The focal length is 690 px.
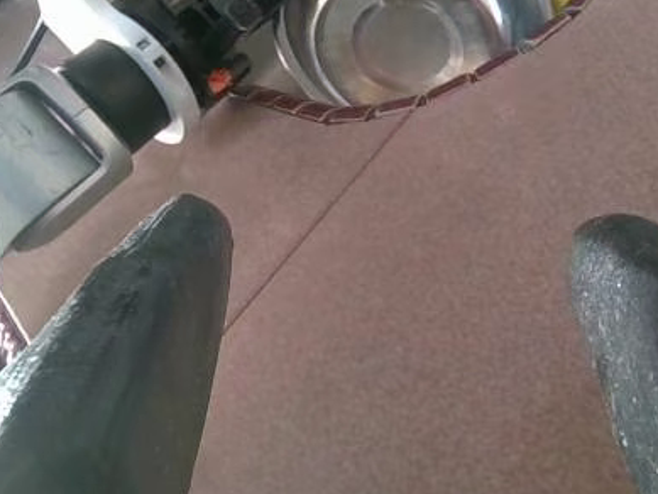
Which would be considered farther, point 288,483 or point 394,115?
point 394,115

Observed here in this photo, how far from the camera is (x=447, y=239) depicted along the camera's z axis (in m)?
0.200

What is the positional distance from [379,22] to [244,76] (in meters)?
0.078

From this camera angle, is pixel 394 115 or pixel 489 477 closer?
pixel 489 477

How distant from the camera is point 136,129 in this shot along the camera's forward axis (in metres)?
0.276

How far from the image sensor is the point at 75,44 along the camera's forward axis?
11.55 inches

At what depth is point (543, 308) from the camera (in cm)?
17.0

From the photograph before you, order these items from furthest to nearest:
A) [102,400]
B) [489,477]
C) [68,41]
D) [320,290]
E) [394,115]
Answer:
[68,41] > [394,115] > [320,290] > [489,477] > [102,400]

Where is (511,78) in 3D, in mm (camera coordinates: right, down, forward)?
(62, -58, 227)

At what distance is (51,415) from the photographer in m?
0.060

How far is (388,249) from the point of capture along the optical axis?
0.692 feet

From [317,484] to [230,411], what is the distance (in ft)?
0.137

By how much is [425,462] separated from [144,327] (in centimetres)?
11.1

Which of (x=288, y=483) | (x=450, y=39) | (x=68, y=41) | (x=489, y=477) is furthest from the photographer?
(x=450, y=39)

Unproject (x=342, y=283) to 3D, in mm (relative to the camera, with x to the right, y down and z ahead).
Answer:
(4, 11, 213)

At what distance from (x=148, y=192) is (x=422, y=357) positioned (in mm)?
180

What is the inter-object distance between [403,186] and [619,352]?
14.3 centimetres

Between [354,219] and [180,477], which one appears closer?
[180,477]

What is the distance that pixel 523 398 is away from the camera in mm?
160

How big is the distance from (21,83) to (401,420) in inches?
7.38

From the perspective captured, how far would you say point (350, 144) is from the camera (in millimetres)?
253

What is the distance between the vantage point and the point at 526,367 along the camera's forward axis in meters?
0.163

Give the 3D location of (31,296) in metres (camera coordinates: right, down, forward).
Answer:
(-0.136, 0.022, 0.316)
